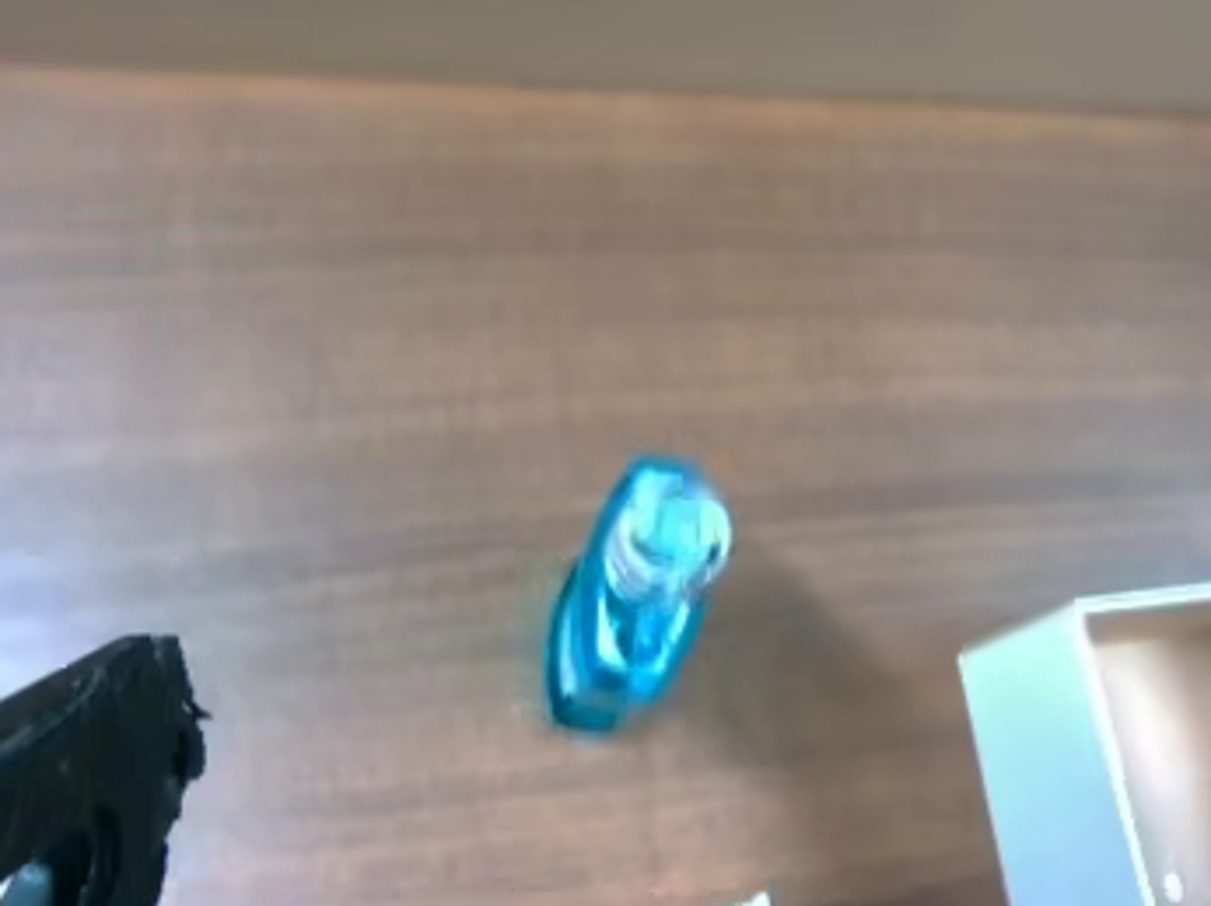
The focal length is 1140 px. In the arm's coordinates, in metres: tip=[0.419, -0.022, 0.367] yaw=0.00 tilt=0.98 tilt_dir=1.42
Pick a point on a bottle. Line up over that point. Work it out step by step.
Bottle: pixel (635, 592)
Spot straight below the gripper: (507, 866)
Gap right in the image ~ 0.021 m
Gap up in the image ~ 0.065 m
Image right, in the arm's axes = (cos(yaw), sin(yaw)) = (cos(0.00), sin(0.00)) = (1.000, 0.000)
Image up, in the arm's axes = (-sin(yaw), cos(yaw)) = (0.000, 1.000)
Move = gap right * image right + gap up * image up = 0.021 * (1.000, 0.000) + 0.065 * (0.000, 1.000) = (0.021, 0.065) m
New position = tip + move = (0.419, -0.022) + (0.021, 0.065) = (0.440, 0.043) m
Distance to move = sqrt(0.021**2 + 0.065**2) = 0.068 m
Lined up already (within 0.02 m)? 0.068 >= 0.02, so no
